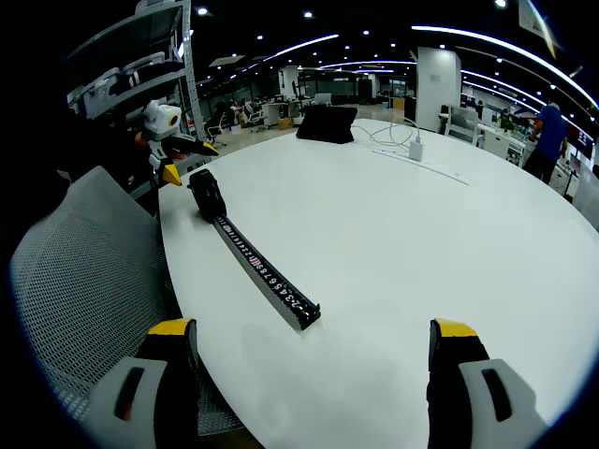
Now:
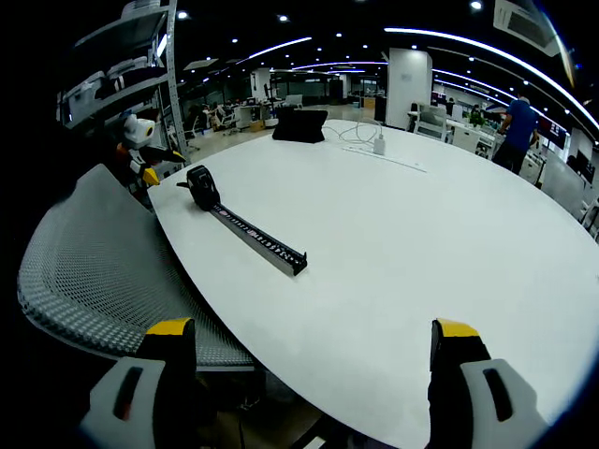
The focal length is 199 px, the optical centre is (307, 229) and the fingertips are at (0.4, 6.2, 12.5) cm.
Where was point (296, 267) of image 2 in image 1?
[305, 320]
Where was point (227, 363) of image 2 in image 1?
[208, 426]
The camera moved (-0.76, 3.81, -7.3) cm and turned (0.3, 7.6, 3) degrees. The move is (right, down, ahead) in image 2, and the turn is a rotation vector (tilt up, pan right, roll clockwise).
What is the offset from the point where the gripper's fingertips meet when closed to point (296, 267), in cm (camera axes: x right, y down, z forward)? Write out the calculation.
In image 1: (305, 320)
Lens distortion: too large to triangulate
Depth by eye ≈ 24.2 cm
Right of the camera = (x - centre x) · depth / focal length = (296 - 307) · 24.2 / 199 = -1.3 cm
Down from the camera = (y - centre y) · depth / focal length = (267 - 229) · 24.2 / 199 = 4.6 cm
From the fingertips = (right, down, depth) - fingertips = (-1.3, 4.6, 24.2) - (0.4, 6.2, 12.5) = (-1.7, -1.6, 11.7) cm
If I closed now, would that point be between the fingertips? no
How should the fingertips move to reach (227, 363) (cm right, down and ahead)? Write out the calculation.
In image 1: (208, 426)
Lens distortion: too large to triangulate
Depth by eye ≈ 14.0 cm
Right of the camera ≈ -7.2 cm
Down from the camera ≈ 12.1 cm
From the fingertips = (right, down, depth) - fingertips = (-7.2, 12.1, 14.0) - (0.4, 6.2, 12.5) = (-7.6, 5.9, 1.5) cm
If I closed now, would that point be between the fingertips? no
